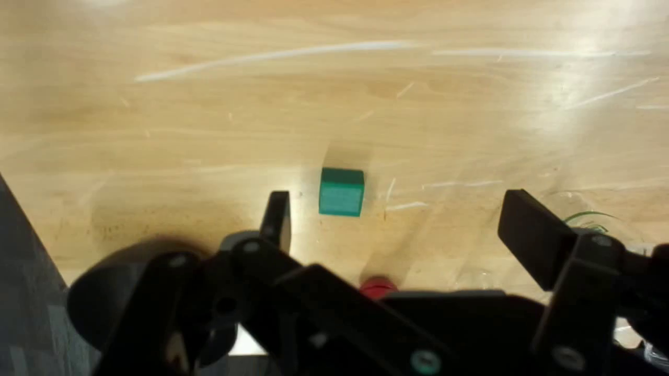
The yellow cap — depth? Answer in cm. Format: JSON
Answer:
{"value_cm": null}
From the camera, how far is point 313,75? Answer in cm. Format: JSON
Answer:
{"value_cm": 31.7}
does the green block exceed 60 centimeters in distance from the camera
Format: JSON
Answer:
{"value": false}
